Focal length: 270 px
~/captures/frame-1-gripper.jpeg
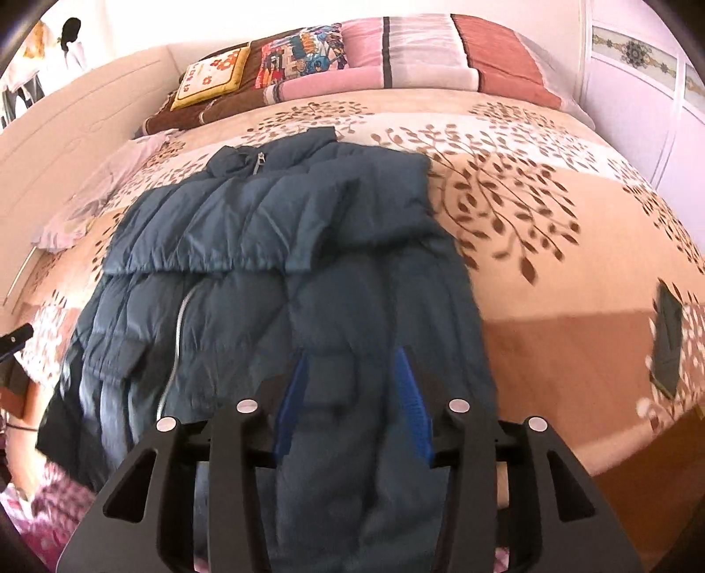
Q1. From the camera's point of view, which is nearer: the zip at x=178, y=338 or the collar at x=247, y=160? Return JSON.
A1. {"answer": "zip"}

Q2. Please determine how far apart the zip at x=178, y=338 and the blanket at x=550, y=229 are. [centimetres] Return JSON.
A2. {"answer_cm": 45.3}

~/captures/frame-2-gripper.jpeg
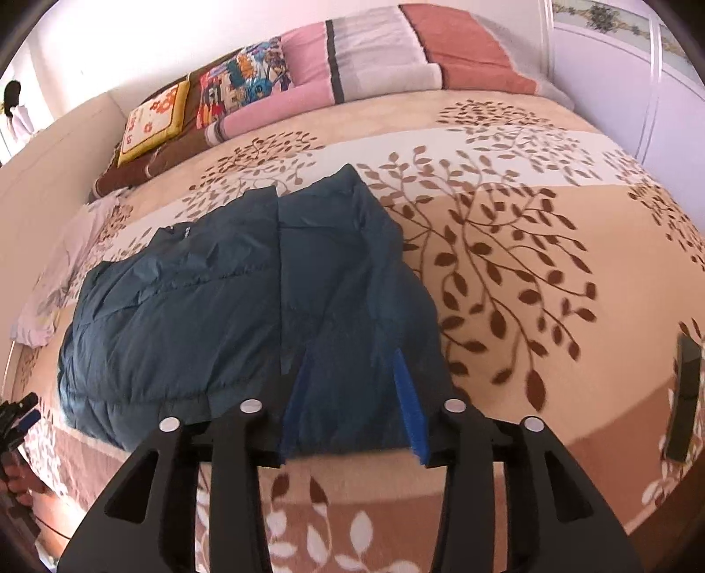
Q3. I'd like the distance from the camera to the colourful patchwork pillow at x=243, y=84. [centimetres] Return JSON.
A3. {"answer_cm": 69.4}

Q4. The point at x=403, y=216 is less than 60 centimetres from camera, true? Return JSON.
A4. {"answer": true}

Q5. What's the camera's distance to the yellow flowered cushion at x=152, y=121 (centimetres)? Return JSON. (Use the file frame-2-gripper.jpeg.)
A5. {"answer_cm": 75.4}

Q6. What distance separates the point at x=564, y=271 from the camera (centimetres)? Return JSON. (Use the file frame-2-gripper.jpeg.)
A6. {"answer_cm": 23.6}

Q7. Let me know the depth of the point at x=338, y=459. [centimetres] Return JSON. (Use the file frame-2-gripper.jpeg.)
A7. {"answer_cm": 19.1}

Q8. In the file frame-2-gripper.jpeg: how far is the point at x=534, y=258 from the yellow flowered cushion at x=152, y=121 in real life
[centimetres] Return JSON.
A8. {"answer_cm": 132.5}

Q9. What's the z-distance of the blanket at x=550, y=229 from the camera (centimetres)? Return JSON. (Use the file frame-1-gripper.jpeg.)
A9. {"answer_cm": 28.0}

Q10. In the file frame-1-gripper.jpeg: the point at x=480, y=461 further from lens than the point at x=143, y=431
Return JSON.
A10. {"answer": false}

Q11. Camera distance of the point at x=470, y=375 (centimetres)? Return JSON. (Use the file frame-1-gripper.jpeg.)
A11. {"answer_cm": 18.0}

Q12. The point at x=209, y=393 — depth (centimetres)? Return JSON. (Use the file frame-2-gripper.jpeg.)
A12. {"answer_cm": 16.6}

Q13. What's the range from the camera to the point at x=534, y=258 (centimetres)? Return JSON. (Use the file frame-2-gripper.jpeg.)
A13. {"answer_cm": 25.6}

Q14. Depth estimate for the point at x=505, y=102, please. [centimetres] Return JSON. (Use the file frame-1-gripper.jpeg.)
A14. {"answer_cm": 64.2}

